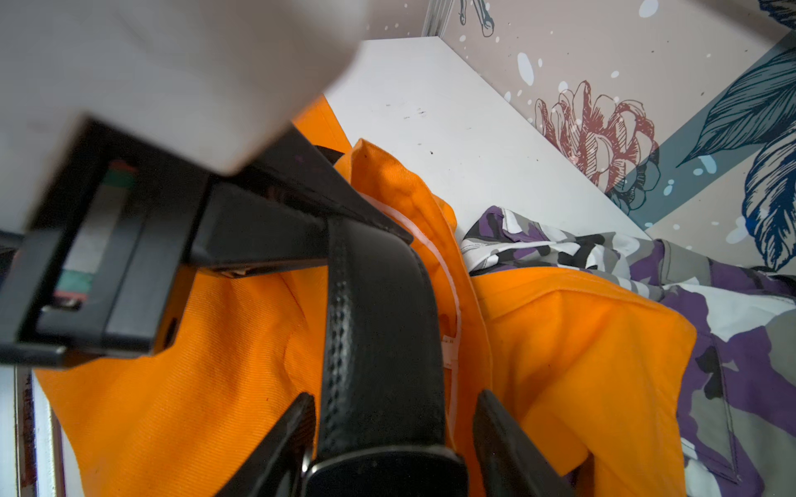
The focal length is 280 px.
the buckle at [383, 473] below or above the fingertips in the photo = Below.
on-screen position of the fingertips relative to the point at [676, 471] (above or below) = Above.
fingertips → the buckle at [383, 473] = 0.03 meters.
